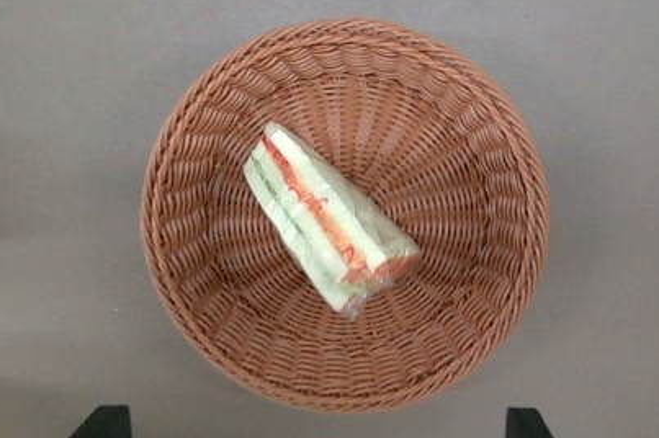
The width of the sandwich is 6 centimeters.
Width-wise, the basket comes in at 29 centimeters.
Between the basket and the sandwich, the nearer to the camera turns out to be the sandwich.
